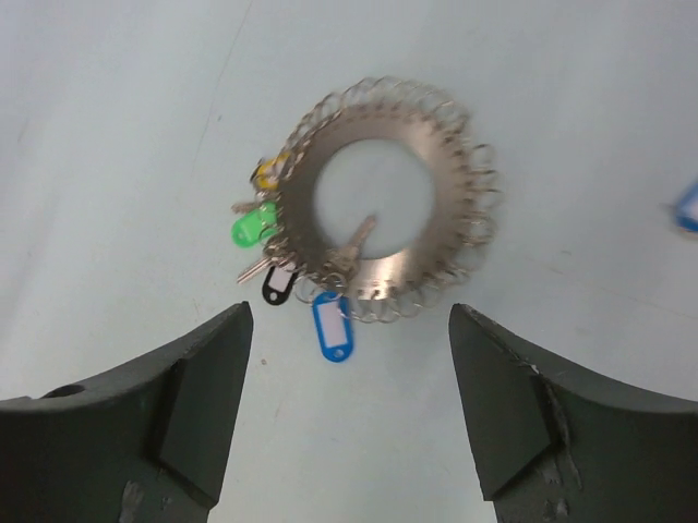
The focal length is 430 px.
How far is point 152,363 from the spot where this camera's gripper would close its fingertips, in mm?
71

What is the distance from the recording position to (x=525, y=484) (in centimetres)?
8.6

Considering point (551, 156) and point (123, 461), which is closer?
point (123, 461)

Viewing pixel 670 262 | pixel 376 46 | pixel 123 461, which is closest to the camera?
pixel 123 461

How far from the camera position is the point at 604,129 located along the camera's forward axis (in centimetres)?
27.2

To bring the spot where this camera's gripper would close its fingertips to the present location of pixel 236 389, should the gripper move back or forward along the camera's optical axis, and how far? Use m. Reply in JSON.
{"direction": "back", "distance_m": 0.018}

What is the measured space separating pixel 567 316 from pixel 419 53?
212mm

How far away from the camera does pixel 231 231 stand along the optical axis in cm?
33.5

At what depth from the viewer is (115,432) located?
0.213ft

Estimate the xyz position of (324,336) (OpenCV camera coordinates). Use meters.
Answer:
(-0.021, 0.051, 0.301)

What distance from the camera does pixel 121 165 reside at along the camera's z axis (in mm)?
374

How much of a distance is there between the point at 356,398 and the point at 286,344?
64 millimetres

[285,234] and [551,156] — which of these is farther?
[285,234]

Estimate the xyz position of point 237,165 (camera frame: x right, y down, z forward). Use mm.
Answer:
(-94, -80, 343)

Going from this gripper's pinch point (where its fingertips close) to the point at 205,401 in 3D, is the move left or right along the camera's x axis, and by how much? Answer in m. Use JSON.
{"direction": "left", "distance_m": 0.035}

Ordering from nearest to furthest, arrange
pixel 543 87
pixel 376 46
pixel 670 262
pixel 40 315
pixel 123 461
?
1. pixel 123 461
2. pixel 670 262
3. pixel 543 87
4. pixel 376 46
5. pixel 40 315

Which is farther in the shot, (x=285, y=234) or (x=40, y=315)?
(x=40, y=315)

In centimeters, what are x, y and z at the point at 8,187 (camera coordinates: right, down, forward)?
(-33.4, -7.4, 40.7)

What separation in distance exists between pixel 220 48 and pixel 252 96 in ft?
0.193

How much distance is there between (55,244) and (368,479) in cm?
33.9

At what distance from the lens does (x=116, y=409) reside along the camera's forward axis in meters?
0.066

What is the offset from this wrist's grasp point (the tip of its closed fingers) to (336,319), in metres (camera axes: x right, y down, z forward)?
(-0.011, 0.022, 0.153)

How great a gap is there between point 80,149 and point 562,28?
1.350ft

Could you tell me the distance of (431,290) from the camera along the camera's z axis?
0.288 meters

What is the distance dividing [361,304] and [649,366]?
0.590 feet

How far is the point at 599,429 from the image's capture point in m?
0.059

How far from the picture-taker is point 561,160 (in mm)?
277
